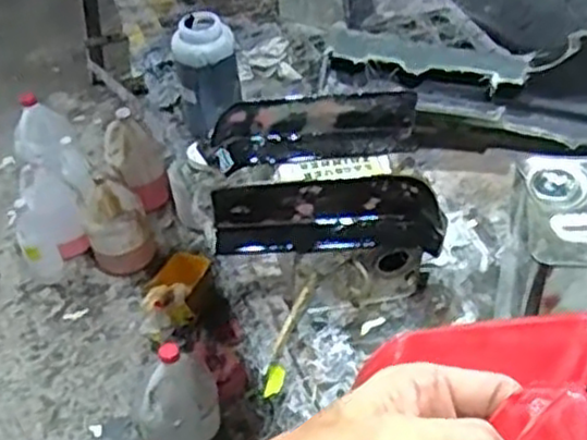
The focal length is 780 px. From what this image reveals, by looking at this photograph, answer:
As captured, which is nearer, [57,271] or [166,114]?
[166,114]

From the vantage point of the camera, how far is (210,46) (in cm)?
110.9

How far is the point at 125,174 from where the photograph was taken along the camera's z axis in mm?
2121

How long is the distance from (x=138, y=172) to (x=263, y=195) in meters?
1.304

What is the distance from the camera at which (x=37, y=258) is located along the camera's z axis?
6.567 ft

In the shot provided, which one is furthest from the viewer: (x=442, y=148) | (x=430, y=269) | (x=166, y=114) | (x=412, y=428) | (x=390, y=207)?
(x=166, y=114)

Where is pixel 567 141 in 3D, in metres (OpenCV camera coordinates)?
(0.386, -0.111, 1.091)

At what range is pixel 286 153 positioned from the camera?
3.295 ft

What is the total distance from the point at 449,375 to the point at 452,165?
0.861 meters

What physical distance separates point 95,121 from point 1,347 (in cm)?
92.8

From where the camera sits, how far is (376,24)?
4.764 feet

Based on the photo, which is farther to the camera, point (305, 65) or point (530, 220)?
point (305, 65)

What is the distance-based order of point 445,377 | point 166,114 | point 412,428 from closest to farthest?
point 412,428 → point 445,377 → point 166,114

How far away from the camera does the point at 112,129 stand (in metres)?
2.121

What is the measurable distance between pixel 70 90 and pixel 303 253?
1.800 meters

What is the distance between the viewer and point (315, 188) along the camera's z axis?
87.4cm

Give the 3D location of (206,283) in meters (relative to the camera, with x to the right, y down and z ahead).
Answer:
(-0.202, 0.148, 1.830)

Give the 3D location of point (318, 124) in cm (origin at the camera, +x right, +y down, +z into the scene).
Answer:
(3.2, -12.3, 101.3)

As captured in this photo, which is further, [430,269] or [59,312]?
[59,312]

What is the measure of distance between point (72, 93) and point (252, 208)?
5.837ft

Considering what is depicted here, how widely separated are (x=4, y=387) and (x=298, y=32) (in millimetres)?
1021

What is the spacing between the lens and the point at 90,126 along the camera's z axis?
8.417ft

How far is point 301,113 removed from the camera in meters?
1.008
